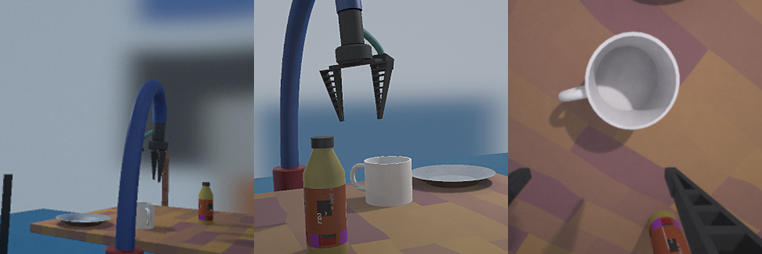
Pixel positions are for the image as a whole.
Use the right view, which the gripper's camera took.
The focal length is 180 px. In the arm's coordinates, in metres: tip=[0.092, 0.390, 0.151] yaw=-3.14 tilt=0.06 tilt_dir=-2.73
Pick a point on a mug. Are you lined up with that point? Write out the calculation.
Mug: at (629, 81)
Where the gripper would land: (607, 111)
Offset right in the image ~ 0.031 m
Offset up in the image ~ 0.042 m
Image right, in the arm's axes = (cos(yaw), sin(yaw)) = (cos(-3.14), sin(-3.14)) = (-1.000, -0.002)
Image up, in the arm's axes = (-sin(yaw), cos(yaw)) = (0.002, -1.000)
Move = offset right * image right + offset up * image up = 0.031 * (-1.000, -0.002) + 0.042 * (0.002, -1.000) = (-0.031, -0.042) m
Goal = tip + move = (0.092, 0.390) + (-0.031, -0.042) = (0.061, 0.348) m
Distance to move = sqrt((-0.031)**2 + (-0.042)**2) = 0.052 m
Lined up (within 0.02 m)? 0.052 >= 0.02, so no
